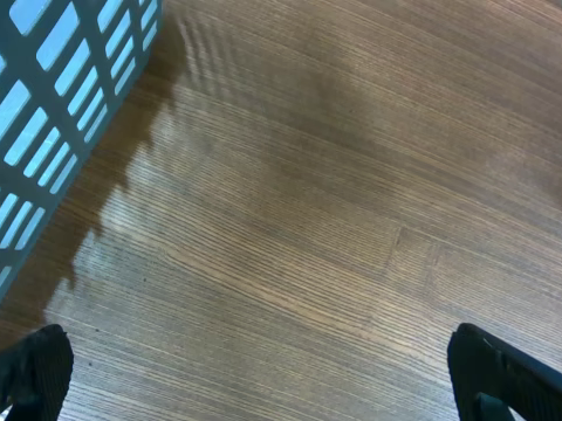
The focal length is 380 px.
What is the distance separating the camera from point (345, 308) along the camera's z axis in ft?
0.952

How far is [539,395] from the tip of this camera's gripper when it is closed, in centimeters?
5.8

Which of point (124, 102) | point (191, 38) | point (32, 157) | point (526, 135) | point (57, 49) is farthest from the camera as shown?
point (526, 135)

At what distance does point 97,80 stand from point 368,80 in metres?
0.225

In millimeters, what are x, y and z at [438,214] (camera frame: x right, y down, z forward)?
(131, 3, 322)

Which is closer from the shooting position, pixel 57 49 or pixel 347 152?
pixel 57 49

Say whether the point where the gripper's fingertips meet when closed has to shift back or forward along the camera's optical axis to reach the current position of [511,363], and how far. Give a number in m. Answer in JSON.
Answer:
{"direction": "back", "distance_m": 0.020}

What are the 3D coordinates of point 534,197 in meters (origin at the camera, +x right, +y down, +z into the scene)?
(0.224, -0.012, 0.345)

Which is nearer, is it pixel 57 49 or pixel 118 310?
pixel 57 49

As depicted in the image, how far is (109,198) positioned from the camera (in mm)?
271

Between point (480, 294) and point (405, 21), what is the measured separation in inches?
9.90

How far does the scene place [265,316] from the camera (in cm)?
27.7

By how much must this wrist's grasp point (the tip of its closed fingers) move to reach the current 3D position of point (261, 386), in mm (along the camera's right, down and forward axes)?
(-8, 90, 172)

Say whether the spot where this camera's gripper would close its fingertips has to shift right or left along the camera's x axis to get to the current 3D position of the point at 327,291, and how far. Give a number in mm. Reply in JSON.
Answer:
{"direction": "right", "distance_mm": 40}

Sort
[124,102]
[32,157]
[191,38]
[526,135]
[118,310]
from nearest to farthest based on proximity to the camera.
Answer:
[32,157], [118,310], [124,102], [191,38], [526,135]

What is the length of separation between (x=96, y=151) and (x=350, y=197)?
0.199 meters

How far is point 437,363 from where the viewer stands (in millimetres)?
296

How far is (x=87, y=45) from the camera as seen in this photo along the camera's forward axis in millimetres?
171

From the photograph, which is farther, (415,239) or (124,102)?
(415,239)

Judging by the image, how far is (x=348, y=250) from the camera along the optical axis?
30.0 cm

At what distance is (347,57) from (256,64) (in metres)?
0.081

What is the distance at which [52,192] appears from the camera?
0.220 metres

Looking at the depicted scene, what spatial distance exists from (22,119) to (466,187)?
32.3 cm

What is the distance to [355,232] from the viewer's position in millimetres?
304

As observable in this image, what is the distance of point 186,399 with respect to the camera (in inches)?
10.04

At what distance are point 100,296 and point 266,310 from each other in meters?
0.117

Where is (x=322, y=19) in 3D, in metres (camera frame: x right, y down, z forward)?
(0.037, -0.170, 0.339)
